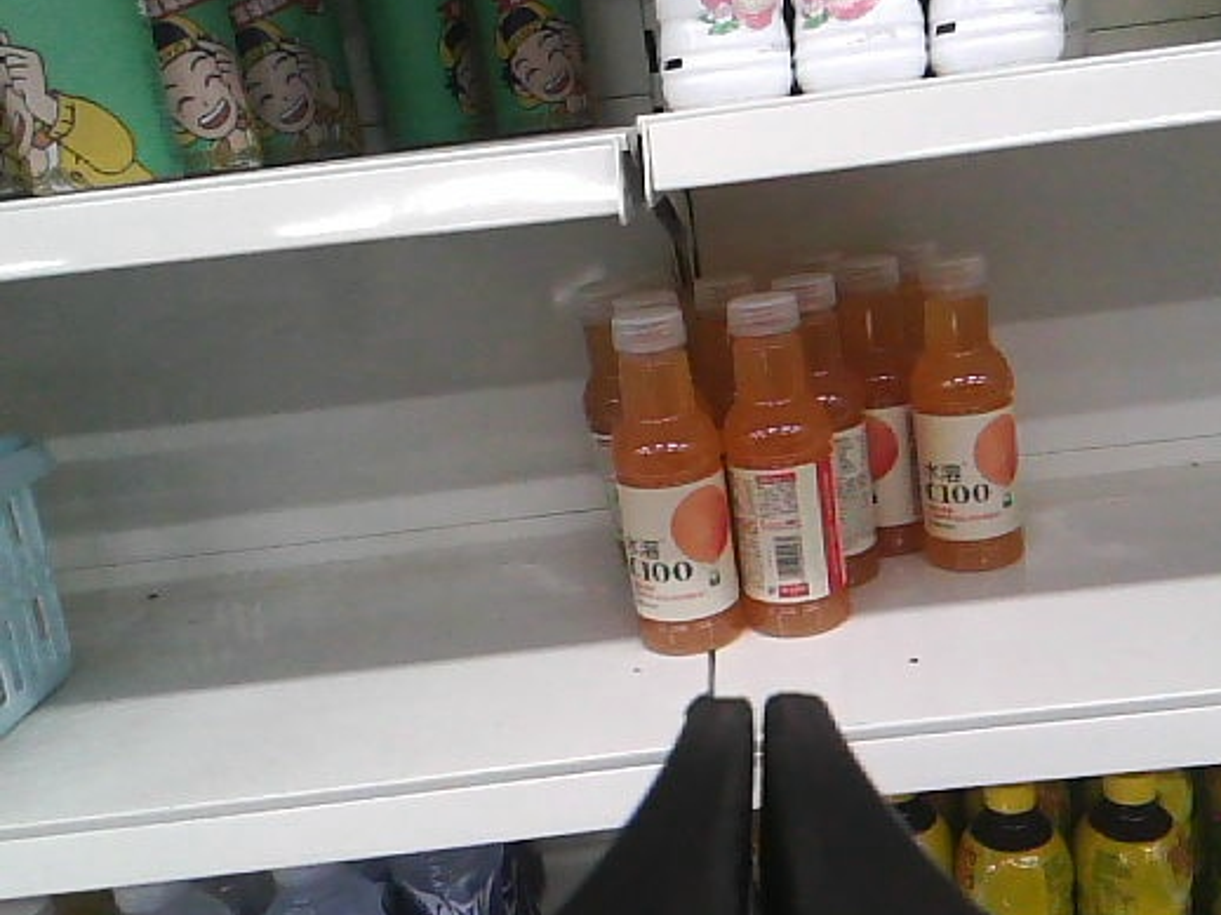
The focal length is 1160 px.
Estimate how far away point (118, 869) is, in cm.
57.8
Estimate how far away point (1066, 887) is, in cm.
68.4
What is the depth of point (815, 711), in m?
0.110
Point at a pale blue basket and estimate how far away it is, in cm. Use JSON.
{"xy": [34, 633], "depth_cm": 70.2}
